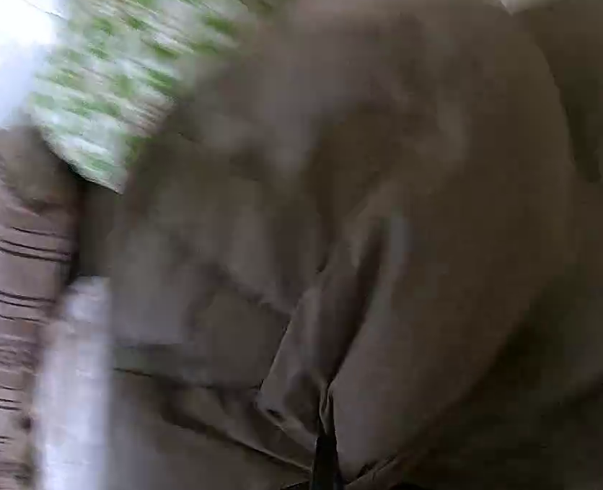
[request] The green checks at (x=184, y=3) vs the striped pillow at (x=18, y=299): is the first one farther from the camera?
Options: No | Yes
[reply] No
[request] The spot at pixel (x=385, y=333) vs the spot at pixel (x=151, y=120): is the first one farther from the camera?
Options: No | Yes
[reply] No
[request] The spot at pixel (x=492, y=256) vs the spot at pixel (x=8, y=192): is the first one farther from the camera?
Options: No | Yes
[reply] No
[request] The spot at pixel (x=41, y=460) vs the spot at pixel (x=467, y=486): is the first one farther from the camera?
Options: Yes | No
[reply] Yes
[request] Can you measure the green checks at (x=184, y=3) to the striped pillow at (x=18, y=299)?
Options: 47.2 centimeters | 383.5 centimeters | 94.9 centimeters | 190.7 centimeters
[reply] 47.2 centimeters
